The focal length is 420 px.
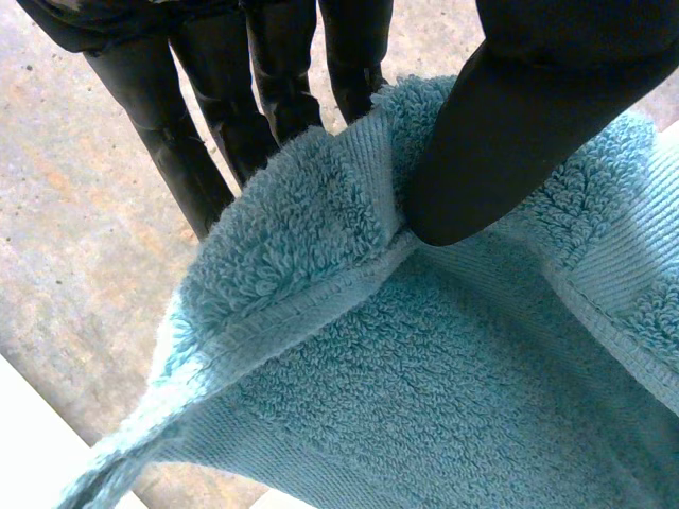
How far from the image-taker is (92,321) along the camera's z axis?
2.096 feet

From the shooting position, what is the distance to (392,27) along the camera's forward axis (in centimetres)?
72.6

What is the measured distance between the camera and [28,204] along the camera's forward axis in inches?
24.42

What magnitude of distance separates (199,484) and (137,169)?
515 mm

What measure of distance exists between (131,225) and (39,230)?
0.425ft

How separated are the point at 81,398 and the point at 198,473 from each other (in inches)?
8.61

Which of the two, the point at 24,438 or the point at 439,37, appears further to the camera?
the point at 439,37

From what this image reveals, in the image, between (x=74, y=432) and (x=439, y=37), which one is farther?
(x=439, y=37)

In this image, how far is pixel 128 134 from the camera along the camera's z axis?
2.125ft

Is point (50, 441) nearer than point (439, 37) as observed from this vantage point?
Yes

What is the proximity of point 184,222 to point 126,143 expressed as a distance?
0.148 m

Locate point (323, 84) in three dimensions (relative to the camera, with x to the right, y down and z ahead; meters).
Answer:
(-0.030, -0.296, 0.708)

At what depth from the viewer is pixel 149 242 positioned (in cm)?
65.4

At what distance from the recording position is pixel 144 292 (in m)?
0.653

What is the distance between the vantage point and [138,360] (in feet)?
2.138

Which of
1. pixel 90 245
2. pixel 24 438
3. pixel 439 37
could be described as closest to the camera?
pixel 24 438

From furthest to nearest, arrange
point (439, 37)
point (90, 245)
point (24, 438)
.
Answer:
1. point (439, 37)
2. point (90, 245)
3. point (24, 438)

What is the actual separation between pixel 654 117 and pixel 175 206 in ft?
3.072

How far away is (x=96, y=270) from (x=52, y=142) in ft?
0.671

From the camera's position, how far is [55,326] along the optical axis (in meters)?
0.629

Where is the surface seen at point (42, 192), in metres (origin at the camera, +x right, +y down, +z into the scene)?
(-0.450, -0.099, 0.624)

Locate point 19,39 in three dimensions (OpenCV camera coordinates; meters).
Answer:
(-0.478, -0.326, 0.616)

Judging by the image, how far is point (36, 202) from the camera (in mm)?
622
